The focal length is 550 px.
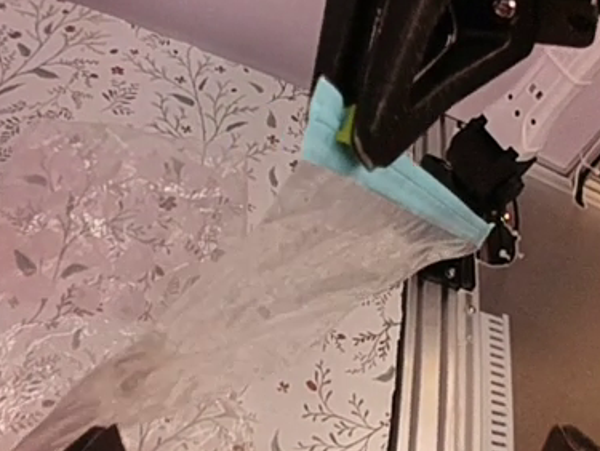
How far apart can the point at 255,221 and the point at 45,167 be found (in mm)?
222

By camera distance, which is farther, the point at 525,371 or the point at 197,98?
the point at 197,98

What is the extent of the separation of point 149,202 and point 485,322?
37.6 cm

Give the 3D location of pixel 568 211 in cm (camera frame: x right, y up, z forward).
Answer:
(40.3, 1.6, 75.2)

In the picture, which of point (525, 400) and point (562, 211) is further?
point (562, 211)

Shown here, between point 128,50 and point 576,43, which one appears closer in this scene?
point 576,43

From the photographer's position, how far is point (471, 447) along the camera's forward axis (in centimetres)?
46.9

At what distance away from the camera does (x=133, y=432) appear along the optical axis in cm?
39.0

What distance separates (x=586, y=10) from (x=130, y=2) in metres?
0.736

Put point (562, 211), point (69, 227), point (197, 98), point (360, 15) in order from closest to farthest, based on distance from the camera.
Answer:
1. point (360, 15)
2. point (69, 227)
3. point (197, 98)
4. point (562, 211)

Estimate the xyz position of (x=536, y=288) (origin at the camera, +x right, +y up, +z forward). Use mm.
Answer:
(290, -81, 628)

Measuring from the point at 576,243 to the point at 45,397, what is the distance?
68.6 cm

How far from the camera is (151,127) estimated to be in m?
0.584

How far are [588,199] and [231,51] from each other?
23.87 inches

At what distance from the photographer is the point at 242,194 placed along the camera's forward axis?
0.569 meters

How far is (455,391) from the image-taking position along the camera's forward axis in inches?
19.75

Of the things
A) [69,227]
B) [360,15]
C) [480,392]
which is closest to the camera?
[360,15]

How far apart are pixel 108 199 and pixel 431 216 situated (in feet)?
1.363

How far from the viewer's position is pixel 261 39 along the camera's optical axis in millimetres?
747

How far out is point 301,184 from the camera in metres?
0.121

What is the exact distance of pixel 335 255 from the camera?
14.7 cm

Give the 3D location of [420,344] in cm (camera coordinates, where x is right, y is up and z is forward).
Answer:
(11.8, -11.9, 52.6)

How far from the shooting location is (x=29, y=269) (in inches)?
17.23
